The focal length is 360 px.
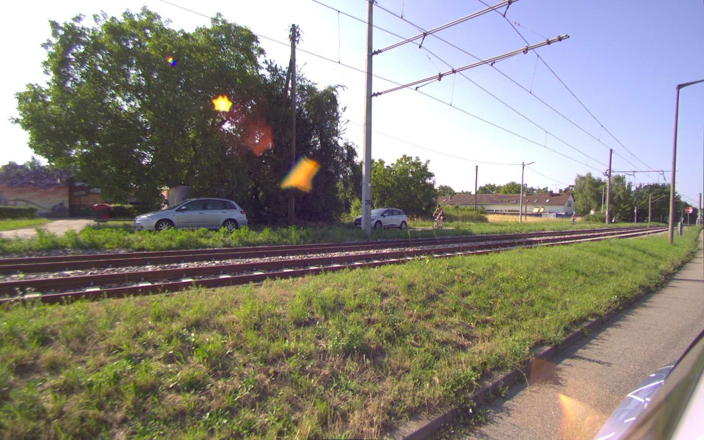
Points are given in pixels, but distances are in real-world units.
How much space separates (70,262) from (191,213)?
9.15m

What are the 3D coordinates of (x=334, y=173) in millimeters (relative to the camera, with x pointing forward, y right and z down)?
(24041, -813, -2675)

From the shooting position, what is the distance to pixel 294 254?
373 inches

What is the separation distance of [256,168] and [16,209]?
73.5ft

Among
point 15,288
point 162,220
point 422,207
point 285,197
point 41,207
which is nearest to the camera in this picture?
point 15,288

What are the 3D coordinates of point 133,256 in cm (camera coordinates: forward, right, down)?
(843, -495, 92)

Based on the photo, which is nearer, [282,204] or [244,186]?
[244,186]

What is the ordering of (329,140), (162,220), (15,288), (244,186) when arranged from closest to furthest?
(15,288)
(162,220)
(244,186)
(329,140)

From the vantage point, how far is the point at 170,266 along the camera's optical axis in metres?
6.89

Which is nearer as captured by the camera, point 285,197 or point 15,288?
point 15,288

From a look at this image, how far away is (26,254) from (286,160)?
564 inches

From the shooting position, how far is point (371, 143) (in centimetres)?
1530

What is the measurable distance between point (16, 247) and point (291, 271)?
619 cm

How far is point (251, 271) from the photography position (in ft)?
22.6

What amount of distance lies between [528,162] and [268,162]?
38388mm

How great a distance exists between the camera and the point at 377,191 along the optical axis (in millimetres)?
44767

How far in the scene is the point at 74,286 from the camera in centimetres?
515

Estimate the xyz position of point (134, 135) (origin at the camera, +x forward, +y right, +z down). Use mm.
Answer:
(19979, -11681, -4249)

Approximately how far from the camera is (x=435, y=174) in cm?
4712

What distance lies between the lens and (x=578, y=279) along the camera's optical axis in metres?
7.19

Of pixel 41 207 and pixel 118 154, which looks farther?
pixel 41 207

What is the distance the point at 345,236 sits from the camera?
14249 millimetres

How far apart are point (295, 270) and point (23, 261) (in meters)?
5.43
